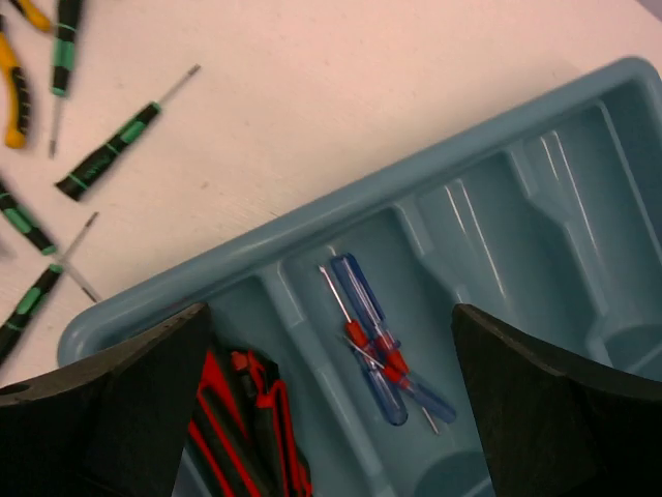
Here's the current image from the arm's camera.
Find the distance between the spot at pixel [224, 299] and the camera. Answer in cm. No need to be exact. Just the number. 32
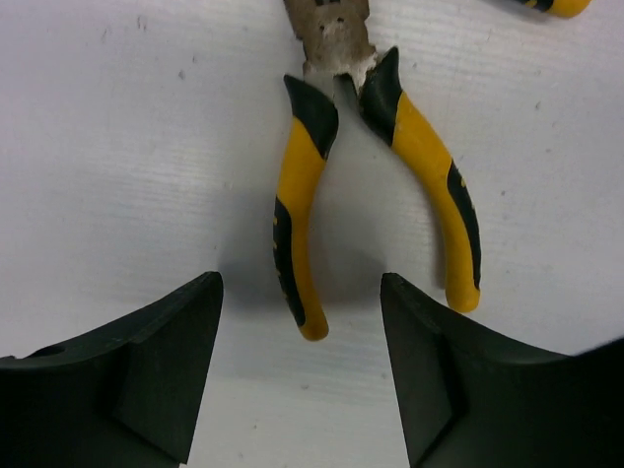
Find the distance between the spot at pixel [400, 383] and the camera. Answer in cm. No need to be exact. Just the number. 12
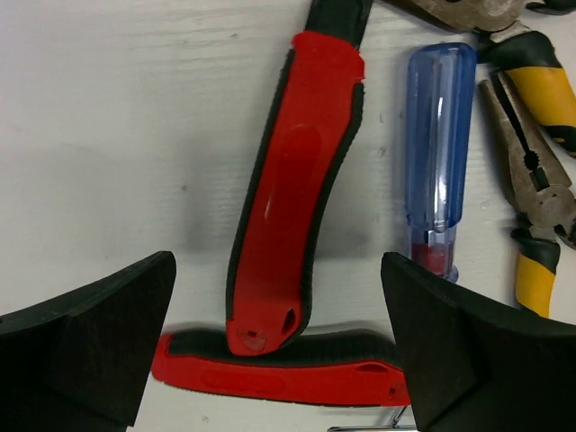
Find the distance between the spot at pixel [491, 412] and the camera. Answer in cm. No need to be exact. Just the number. 7
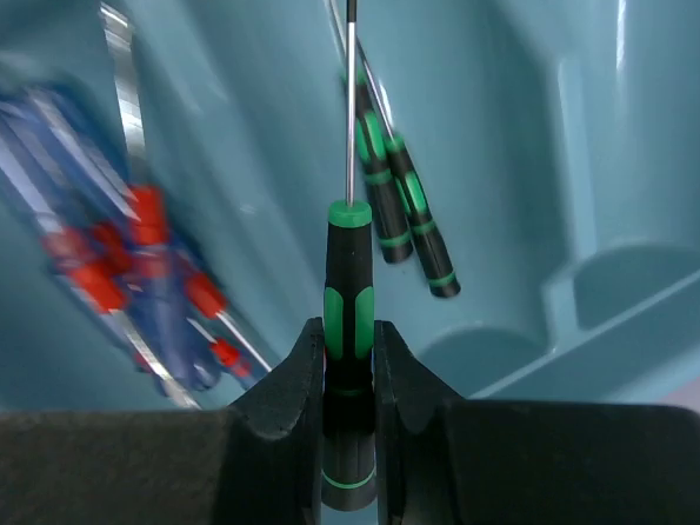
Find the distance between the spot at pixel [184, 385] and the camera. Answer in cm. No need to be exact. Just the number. 22
